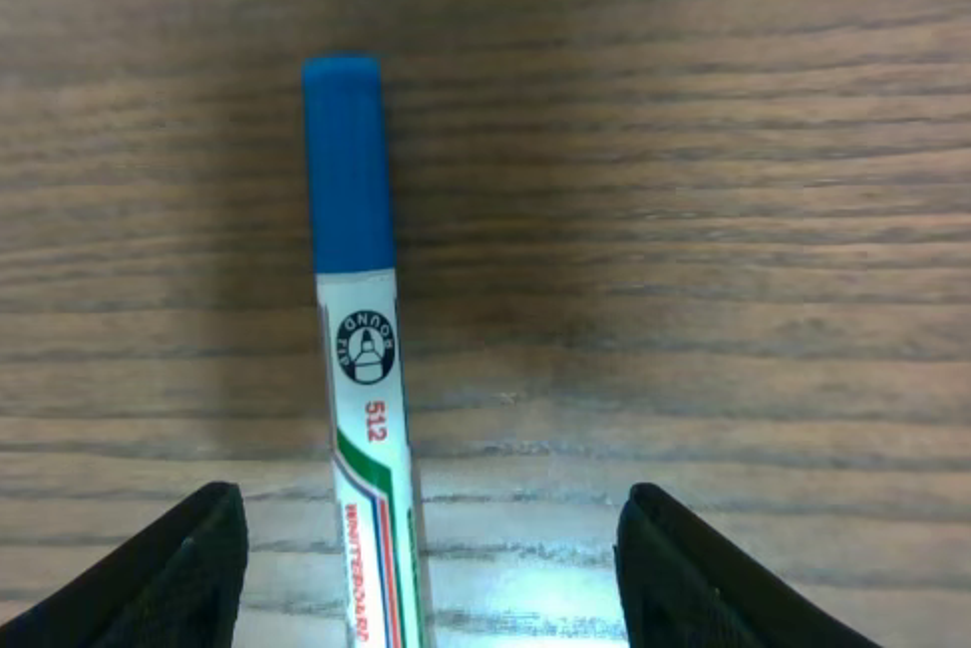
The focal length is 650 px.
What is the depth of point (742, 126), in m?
0.125
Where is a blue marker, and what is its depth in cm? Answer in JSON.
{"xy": [355, 288], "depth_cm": 11.5}
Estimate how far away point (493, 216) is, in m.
0.128
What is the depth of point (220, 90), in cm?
12.8
